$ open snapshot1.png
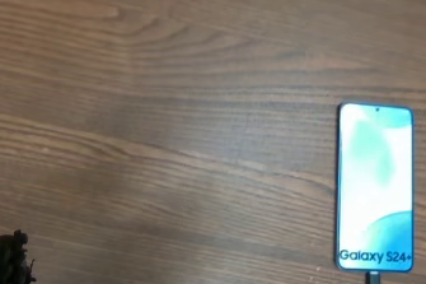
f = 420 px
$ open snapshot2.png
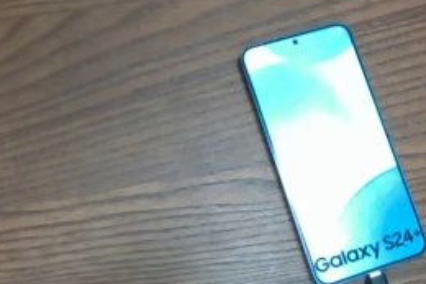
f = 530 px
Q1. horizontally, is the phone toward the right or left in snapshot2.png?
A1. right

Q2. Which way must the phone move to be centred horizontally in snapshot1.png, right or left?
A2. left

